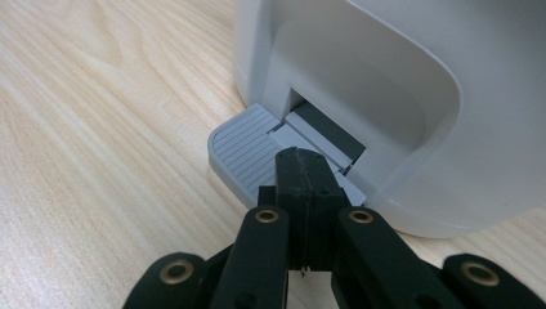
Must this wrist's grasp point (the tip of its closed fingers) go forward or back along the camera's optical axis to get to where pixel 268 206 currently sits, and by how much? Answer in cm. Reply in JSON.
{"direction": "back", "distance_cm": 3.8}

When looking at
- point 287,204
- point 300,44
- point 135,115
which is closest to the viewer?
point 287,204

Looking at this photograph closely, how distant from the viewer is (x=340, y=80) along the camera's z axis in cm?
9.7

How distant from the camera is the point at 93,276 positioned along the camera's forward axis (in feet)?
0.306

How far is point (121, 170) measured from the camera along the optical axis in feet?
0.386

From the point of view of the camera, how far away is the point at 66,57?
15.0 centimetres

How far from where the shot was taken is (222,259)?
0.226 ft

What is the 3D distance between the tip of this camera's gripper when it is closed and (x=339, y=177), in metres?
0.023

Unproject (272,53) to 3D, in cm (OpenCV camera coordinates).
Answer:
(0.0, -4.2, 11.6)

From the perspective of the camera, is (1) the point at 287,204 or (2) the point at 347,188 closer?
(1) the point at 287,204

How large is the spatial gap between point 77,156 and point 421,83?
13.1 cm

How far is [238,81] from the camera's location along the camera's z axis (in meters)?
0.145

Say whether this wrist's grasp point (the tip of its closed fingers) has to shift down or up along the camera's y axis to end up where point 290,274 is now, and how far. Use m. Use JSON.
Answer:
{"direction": "down", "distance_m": 0.036}

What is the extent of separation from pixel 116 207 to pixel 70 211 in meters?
0.016

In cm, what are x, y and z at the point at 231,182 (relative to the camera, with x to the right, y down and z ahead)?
(-1.7, 1.1, 11.5)

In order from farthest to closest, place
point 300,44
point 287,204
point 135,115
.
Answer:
point 135,115, point 300,44, point 287,204

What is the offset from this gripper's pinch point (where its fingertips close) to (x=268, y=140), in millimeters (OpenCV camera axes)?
(-11, -15, 15)

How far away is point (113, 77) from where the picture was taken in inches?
5.83

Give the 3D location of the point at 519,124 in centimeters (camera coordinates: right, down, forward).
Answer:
(6.1, -0.8, 6.8)

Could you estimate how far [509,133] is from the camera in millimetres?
70

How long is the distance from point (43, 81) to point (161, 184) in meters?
0.085

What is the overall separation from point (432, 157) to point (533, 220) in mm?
111

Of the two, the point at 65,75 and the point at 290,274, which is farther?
the point at 65,75

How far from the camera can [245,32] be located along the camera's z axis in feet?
0.400

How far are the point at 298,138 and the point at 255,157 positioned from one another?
25mm

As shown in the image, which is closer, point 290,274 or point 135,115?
point 290,274

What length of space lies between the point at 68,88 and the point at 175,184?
78 mm
